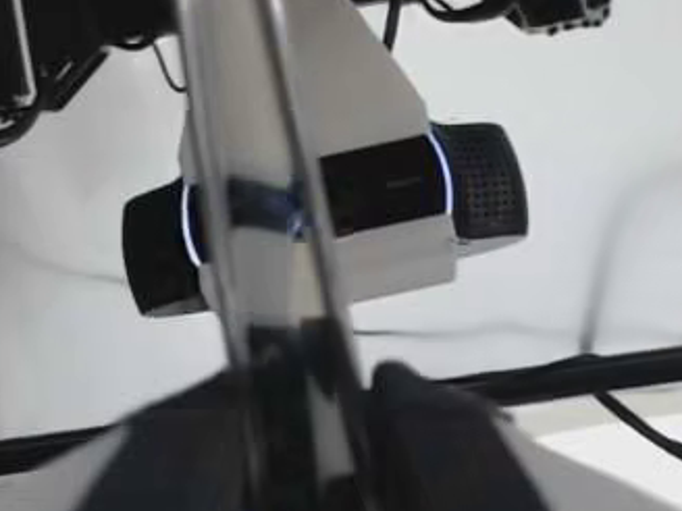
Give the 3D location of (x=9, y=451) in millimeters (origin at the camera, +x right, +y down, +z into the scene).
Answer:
(-231, 137, 917)

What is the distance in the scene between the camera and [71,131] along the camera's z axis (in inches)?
43.17

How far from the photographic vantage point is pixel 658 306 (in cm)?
115.1

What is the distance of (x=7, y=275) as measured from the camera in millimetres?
1093

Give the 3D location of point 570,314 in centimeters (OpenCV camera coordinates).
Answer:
(19.7, 5.1, 114.1)

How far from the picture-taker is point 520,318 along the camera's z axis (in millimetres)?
1136

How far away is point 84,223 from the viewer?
3.626ft

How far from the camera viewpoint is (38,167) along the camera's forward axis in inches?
43.04

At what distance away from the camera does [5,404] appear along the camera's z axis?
111.3 centimetres

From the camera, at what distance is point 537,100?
3.595ft

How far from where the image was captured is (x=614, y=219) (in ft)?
3.700
